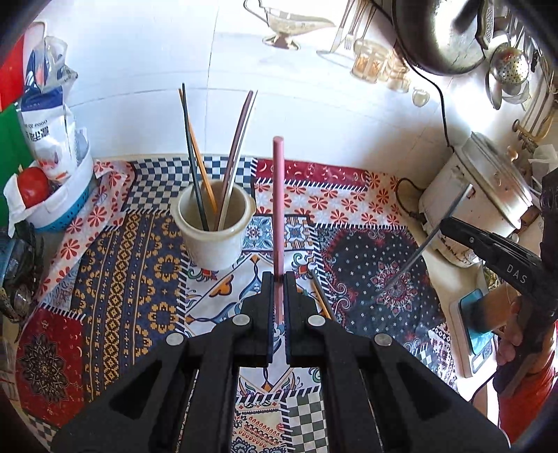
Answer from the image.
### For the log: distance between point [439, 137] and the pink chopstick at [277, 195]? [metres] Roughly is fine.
0.51

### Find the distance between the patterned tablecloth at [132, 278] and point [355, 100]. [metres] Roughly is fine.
0.46

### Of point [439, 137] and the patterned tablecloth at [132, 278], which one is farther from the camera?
point [439, 137]

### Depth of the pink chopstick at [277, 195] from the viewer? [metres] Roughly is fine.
0.12

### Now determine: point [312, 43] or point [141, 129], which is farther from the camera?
point [141, 129]

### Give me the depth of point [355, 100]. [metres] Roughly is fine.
0.32

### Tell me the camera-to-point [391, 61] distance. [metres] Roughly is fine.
0.25

